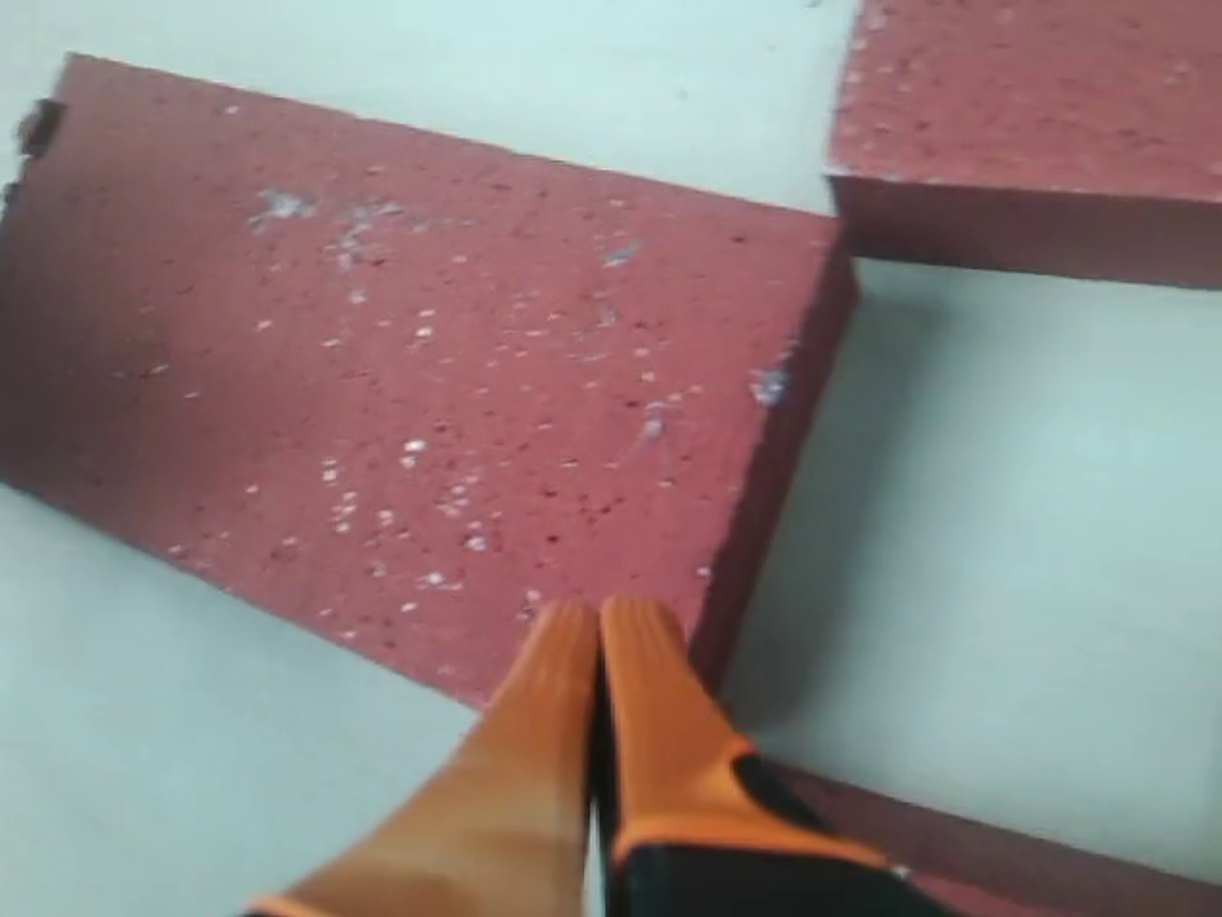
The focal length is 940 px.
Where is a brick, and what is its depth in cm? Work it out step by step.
Position in the image: (409, 383)
Endpoints: (343, 644), (454, 140)
Size in pixels = √((454 − 343)² + (644 − 140)²) = 516 px
True size ≈ 12.3 cm
Distance from the camera = focal length × true size ÷ size in pixels = 940 × 12.3 ÷ 516 = 22.4 cm
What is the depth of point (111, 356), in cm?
25.7
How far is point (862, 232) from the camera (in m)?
0.225
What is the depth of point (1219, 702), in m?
0.193
